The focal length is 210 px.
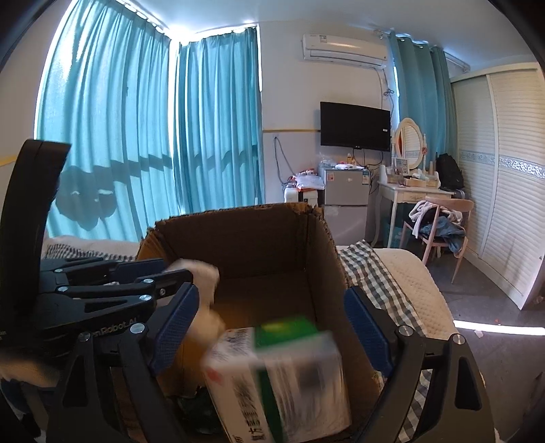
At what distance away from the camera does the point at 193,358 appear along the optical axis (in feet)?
0.843

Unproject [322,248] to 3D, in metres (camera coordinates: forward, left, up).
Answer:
(0.250, -0.061, -0.025)

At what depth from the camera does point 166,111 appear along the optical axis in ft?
5.766

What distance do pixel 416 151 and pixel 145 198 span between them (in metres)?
2.672

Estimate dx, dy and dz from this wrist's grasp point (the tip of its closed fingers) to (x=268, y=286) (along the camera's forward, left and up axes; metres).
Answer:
(0.213, 0.006, -0.060)

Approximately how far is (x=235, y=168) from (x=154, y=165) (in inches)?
33.01

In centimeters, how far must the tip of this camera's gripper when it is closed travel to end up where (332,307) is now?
12.8

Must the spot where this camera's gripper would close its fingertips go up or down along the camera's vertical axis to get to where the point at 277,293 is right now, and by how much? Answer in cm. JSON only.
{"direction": "down", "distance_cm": 6.9}

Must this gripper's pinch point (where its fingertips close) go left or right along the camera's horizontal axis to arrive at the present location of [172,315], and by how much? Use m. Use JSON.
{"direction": "left", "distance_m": 0.046}

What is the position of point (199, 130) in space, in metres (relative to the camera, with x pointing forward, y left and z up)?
(2.007, 0.778, 1.063)

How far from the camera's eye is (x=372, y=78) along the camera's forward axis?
62.85 inches

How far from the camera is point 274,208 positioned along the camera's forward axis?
0.265m

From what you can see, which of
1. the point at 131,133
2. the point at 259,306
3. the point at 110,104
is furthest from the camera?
the point at 131,133

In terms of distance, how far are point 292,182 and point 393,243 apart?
111.0 centimetres

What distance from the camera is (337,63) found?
158.7cm

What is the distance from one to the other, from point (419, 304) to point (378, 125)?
1.986m

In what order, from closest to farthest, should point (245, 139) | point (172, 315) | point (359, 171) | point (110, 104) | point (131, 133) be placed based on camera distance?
point (172, 315)
point (110, 104)
point (131, 133)
point (359, 171)
point (245, 139)

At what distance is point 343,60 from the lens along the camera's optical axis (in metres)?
1.525

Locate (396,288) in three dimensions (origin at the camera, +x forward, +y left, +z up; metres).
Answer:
(0.333, -0.232, -0.112)

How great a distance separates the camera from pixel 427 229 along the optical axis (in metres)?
1.223

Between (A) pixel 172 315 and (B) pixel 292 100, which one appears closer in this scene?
(A) pixel 172 315

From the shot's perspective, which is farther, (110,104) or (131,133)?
(131,133)

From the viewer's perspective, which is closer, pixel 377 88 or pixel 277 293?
pixel 277 293

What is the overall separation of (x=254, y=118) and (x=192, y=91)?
81.6 centimetres

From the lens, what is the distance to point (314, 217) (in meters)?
0.263

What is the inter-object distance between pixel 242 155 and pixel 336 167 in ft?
3.226

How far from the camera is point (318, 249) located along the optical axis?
0.264m
